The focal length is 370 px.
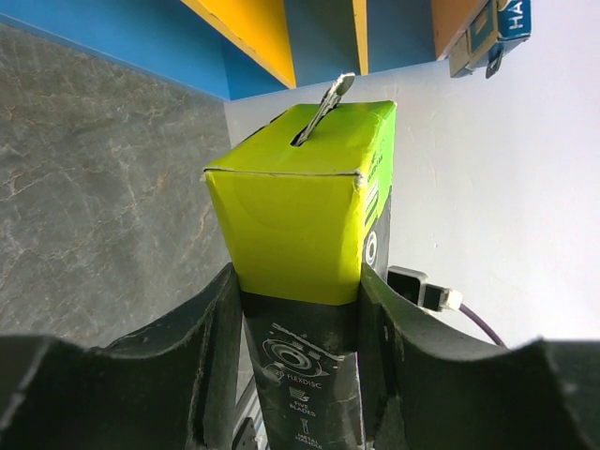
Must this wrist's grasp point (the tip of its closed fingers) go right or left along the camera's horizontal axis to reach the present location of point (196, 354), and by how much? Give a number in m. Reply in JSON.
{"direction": "left", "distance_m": 0.021}

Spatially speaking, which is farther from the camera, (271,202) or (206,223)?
(206,223)

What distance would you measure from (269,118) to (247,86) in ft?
0.236

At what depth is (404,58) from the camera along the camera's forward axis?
63.9 centimetres

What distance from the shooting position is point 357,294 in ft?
0.414

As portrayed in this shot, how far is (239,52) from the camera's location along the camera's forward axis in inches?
26.93

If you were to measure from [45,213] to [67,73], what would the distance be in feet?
0.446

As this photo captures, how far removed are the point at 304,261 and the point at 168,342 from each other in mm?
51

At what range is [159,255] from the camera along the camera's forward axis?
0.440 m

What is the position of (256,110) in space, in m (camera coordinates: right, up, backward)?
(-0.096, 0.229, -0.723)

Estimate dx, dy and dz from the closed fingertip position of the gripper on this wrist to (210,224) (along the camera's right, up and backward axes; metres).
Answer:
(-0.148, 0.021, -0.432)

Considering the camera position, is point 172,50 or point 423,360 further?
point 172,50

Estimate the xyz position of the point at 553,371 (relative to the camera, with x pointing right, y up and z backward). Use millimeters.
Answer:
(23, -13, -34)

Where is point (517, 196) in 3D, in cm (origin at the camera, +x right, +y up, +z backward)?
(39.4, 5.6, -67.8)

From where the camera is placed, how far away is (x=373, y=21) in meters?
0.636

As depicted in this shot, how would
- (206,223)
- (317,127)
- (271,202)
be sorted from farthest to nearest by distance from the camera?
1. (206,223)
2. (317,127)
3. (271,202)

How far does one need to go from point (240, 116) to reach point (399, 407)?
717mm

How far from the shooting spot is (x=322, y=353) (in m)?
0.133

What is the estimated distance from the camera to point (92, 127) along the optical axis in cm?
35.6

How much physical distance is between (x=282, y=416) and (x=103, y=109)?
0.357 m

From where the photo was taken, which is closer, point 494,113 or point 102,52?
point 102,52

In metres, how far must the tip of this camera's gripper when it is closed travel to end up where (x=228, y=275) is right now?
0.034

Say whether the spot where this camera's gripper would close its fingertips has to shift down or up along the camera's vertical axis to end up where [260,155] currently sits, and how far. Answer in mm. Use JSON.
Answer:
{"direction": "up", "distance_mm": 40}

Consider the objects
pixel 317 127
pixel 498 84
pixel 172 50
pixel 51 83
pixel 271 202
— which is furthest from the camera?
pixel 498 84

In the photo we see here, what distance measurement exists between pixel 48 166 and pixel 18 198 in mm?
41

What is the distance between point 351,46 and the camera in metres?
0.648

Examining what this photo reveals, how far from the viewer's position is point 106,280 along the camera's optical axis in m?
0.350
